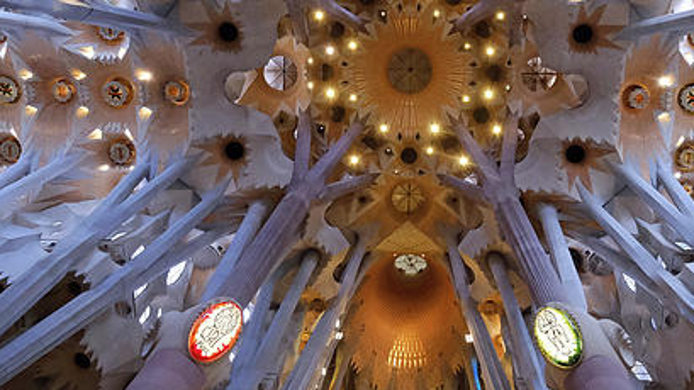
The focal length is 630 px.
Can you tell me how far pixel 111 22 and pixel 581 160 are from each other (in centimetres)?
1162

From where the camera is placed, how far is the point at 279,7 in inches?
660

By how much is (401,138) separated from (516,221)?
733cm

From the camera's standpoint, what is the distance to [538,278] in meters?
11.6

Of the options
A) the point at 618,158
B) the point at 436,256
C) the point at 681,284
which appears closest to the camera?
the point at 681,284

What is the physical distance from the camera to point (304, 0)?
15.9 meters

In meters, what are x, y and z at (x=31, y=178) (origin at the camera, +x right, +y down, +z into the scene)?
(-7.58, -0.41, 16.23)

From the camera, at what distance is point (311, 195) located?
15368 mm

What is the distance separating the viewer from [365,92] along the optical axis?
20.4m

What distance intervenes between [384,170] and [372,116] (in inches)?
71.5

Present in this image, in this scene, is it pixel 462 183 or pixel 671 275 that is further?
pixel 462 183

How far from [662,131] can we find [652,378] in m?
6.28

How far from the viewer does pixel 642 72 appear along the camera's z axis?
52.3ft

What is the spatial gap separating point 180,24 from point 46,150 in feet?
18.8

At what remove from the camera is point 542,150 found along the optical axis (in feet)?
53.2

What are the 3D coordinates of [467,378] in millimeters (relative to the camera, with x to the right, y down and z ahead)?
(4361, 6493, 21970)

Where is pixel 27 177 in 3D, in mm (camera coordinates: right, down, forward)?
(-7753, -452, 16434)

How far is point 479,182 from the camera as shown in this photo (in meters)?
17.2

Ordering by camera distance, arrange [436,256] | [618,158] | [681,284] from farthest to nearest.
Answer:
[436,256], [618,158], [681,284]

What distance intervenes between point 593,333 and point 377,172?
1074 cm

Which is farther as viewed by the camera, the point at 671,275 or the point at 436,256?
the point at 436,256

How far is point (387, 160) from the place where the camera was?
20088mm

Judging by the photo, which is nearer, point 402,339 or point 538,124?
point 538,124
